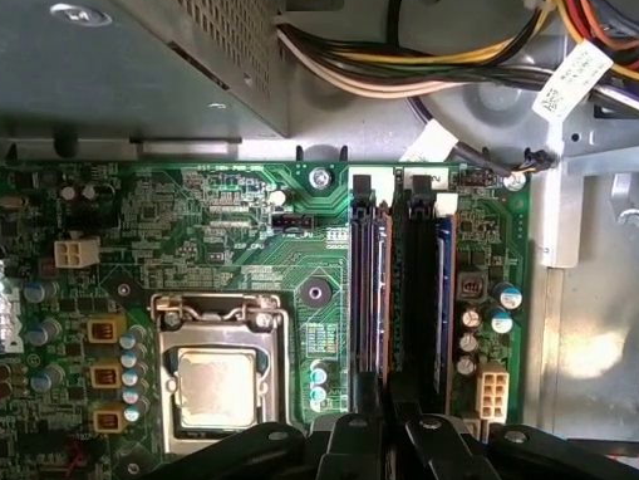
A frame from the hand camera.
In this picture, how far from the camera is point (116, 277)? A rough figure will do. 20 cm
Please report the distance between the lens and point (427, 221). A rough figure will do. 17 cm
I wonder if point (295, 52) is further away from the camera than point (99, 117). Reply YES or NO. YES
